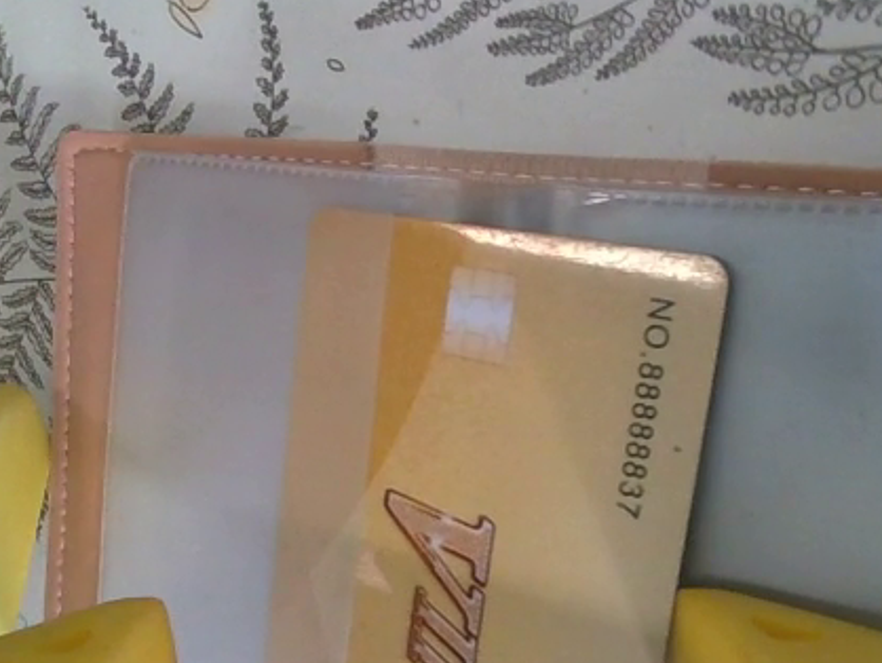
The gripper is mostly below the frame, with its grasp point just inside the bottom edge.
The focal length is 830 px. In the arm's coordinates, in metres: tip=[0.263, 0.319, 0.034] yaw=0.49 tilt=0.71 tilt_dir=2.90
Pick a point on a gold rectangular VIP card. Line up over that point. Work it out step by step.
Gold rectangular VIP card: pixel (513, 514)
Going straight down, the gripper lands at: (477, 604)
Error right in the picture ≈ 0.005 m
Error up in the picture ≈ 0.012 m
Picture right, in the arm's axes = (cos(yaw), sin(yaw)) = (cos(0.49), sin(0.49)) = (0.882, 0.471)
Picture up, in the arm's axes = (-sin(yaw), cos(yaw)) = (-0.471, 0.882)
Move = error right · picture right + error up · picture up = 0.005 · (0.882, 0.471) + 0.012 · (-0.471, 0.882) = (-0.001, 0.013) m
New position = tip + move = (0.263, 0.319) + (-0.001, 0.013) = (0.262, 0.332) m
Length of the move = √((-0.001)² + 0.013²) = 0.013 m
Lined up before the move (within 0.02 m)? 0.013 < 0.02, so yes
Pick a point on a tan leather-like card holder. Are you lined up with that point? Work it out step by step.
Tan leather-like card holder: pixel (174, 452)
Going straight down, the gripper lands at: (477, 604)
Error right in the picture ≈ -0.056 m
Error up in the picture ≈ 0.016 m
Picture right, in the arm's axes = (cos(yaw), sin(yaw)) = (cos(0.49), sin(0.49)) = (0.882, 0.471)
Picture up, in the arm's axes = (-sin(yaw), cos(yaw)) = (-0.471, 0.882)
Move = error right · picture right + error up · picture up = -0.056 · (0.882, 0.471) + 0.016 · (-0.471, 0.882) = (-0.057, -0.012) m
New position = tip + move = (0.263, 0.319) + (-0.057, -0.012) = (0.206, 0.307) m
Length of the move = √((-0.057)² + (-0.012)²) = 0.058 m
Lined up (within 0.02 m)? 0.058 ≥ 0.02, so no
